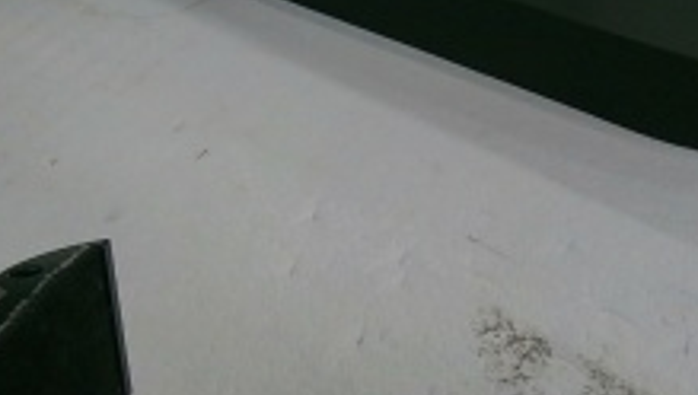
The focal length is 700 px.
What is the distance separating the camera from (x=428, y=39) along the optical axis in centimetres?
23.9

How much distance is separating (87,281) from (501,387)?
10.3 cm

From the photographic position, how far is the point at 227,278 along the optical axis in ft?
0.59

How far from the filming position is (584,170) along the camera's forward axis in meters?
0.20

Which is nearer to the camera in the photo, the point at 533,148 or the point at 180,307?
the point at 180,307

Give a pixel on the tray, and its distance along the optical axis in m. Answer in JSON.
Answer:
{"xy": [594, 81], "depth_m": 0.210}

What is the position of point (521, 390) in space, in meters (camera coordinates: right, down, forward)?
(0.039, 0.044, 0.155)

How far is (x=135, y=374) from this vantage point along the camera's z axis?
161 millimetres

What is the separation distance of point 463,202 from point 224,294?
0.231ft

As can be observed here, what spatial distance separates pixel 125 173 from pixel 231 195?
3.4 cm

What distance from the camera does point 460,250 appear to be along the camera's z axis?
0.18 m

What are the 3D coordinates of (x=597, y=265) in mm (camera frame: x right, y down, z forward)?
(65, 18, 178)

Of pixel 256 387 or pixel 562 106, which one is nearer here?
pixel 256 387

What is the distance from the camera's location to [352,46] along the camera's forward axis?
0.25 m

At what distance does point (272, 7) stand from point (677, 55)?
0.475 ft

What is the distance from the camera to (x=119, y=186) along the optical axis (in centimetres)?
20.4

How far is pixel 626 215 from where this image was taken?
0.19 m

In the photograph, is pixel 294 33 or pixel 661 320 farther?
pixel 294 33
